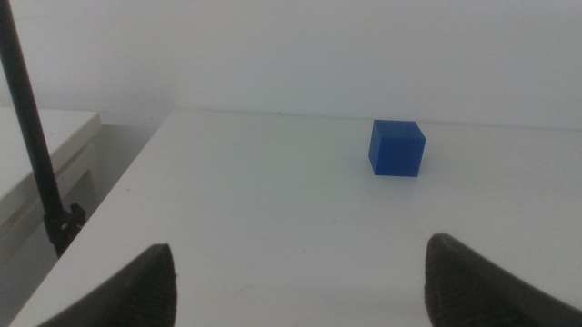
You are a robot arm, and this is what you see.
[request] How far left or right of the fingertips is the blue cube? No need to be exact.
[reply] 118 mm to the right
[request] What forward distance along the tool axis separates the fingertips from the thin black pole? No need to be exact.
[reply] 314 mm
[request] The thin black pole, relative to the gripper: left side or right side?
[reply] left
